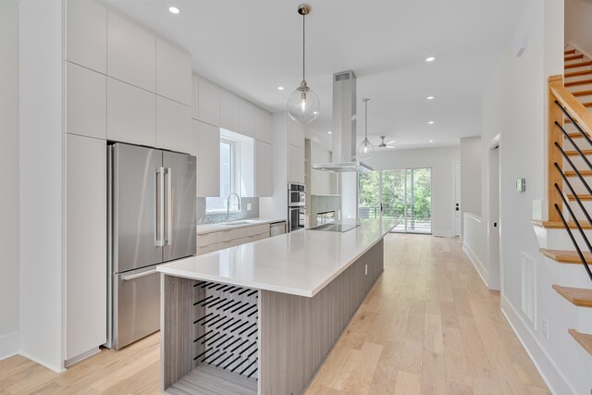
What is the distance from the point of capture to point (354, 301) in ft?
10.1

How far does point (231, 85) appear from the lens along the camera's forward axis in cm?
408

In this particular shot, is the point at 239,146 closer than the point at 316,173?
Yes

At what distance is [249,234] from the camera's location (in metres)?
4.20

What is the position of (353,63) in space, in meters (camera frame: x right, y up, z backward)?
(0.66, 1.54, -3.38)

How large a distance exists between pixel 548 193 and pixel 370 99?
319 cm

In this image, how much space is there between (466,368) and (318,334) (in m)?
1.09

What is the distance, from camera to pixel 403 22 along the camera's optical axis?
8.52ft

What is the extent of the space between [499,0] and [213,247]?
355 centimetres

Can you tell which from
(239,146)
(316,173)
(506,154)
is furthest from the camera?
(316,173)

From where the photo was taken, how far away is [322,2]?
233cm

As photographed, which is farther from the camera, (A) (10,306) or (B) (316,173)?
(B) (316,173)

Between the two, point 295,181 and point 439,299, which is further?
point 295,181

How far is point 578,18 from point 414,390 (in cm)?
376

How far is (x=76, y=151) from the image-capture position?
2148 mm

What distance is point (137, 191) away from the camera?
2482 millimetres

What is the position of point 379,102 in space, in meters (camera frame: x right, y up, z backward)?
(1.35, 1.54, -4.77)

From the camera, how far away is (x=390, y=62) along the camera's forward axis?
338cm

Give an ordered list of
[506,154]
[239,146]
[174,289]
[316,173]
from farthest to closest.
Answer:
[316,173], [239,146], [506,154], [174,289]

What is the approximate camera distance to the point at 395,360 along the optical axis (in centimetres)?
221

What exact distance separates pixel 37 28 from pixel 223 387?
9.50 ft

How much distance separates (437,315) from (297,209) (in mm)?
3051

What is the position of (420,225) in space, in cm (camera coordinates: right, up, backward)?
(392, -87, -927)
